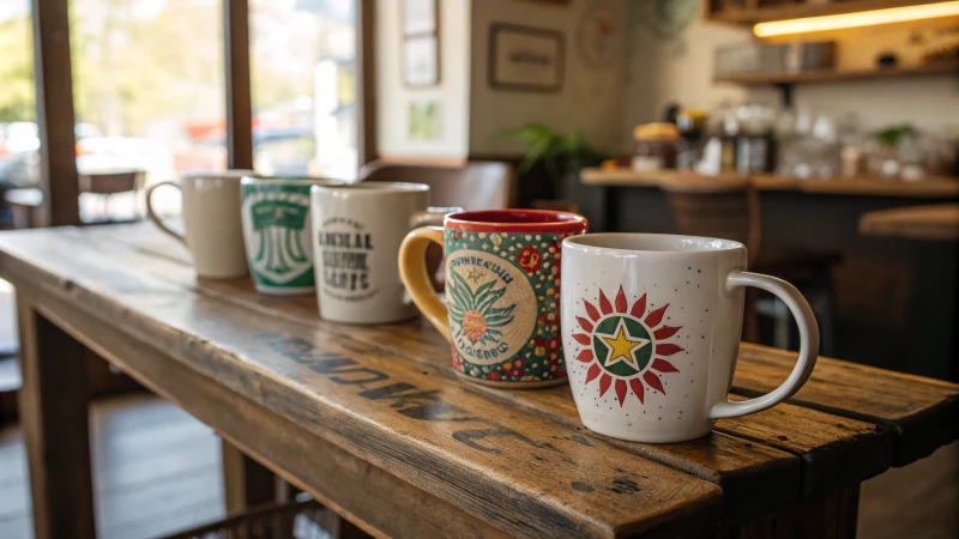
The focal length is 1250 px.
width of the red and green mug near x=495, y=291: 10.5 cm
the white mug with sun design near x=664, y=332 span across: 13.1 cm
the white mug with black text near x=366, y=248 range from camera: 85.4 cm
